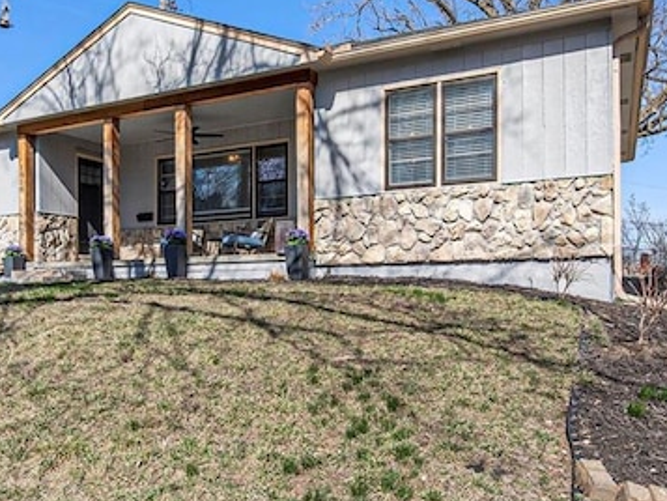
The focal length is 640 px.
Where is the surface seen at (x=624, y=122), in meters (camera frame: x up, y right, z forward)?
(2.45, 5.57, 13.41)

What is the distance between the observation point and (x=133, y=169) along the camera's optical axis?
13157 millimetres

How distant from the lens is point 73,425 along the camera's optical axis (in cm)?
378

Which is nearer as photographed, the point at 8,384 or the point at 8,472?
the point at 8,472

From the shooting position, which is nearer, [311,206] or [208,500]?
[208,500]

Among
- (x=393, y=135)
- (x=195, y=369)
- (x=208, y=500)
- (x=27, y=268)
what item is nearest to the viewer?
(x=208, y=500)

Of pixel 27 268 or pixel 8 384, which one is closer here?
pixel 8 384

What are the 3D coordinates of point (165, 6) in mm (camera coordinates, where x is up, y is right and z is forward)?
(4411, -3067, 11453)

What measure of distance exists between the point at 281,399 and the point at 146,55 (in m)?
8.28

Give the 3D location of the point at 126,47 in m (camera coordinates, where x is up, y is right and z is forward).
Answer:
(3.53, -3.62, 10.87)

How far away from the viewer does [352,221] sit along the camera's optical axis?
9385mm

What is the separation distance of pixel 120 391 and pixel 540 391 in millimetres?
2880

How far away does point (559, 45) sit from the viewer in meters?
8.47

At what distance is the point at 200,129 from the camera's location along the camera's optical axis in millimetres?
12337

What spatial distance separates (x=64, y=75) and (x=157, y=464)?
998 cm

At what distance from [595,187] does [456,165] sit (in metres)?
1.69

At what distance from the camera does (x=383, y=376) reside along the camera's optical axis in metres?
4.62

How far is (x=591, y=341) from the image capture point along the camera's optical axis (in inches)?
226

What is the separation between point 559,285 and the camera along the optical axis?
819 centimetres

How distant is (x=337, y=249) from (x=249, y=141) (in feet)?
12.8

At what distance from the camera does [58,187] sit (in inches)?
478

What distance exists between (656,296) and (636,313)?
880 millimetres

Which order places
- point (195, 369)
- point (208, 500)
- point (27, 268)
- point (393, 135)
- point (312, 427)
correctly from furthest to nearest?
point (27, 268) > point (393, 135) > point (195, 369) > point (312, 427) > point (208, 500)
